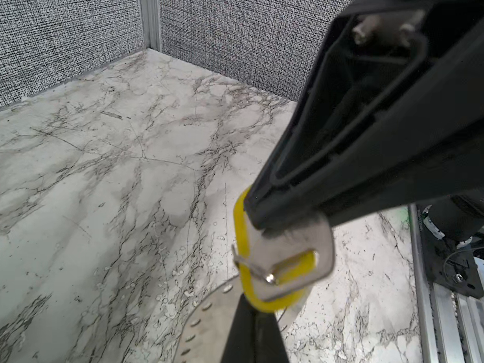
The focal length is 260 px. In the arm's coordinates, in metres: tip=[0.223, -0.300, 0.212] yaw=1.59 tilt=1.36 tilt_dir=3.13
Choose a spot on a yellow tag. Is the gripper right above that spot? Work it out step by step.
Yellow tag: pixel (302, 266)
Where the gripper would land: (249, 309)
Offset right in the image ≈ 0.009 m
Offset up in the image ≈ -0.004 m
Image right, in the arm's axes = (cos(yaw), sin(yaw)) = (cos(1.59), sin(1.59)) = (-0.019, 1.000)
Image up, in the arm's axes = (-sin(yaw), cos(yaw)) = (-1.000, -0.019)
Move = offset right × image right + offset up × image up = 0.009 × (-0.019, 1.000) + (-0.004) × (-1.000, -0.019) = (0.004, 0.009) m
New position = tip + move = (0.223, -0.300) + (0.004, 0.009) = (0.227, -0.291) m
Distance to move = √(0.004² + 0.009²) = 0.010 m
Lined up (within 0.02 m)? 0.010 < 0.02, so yes
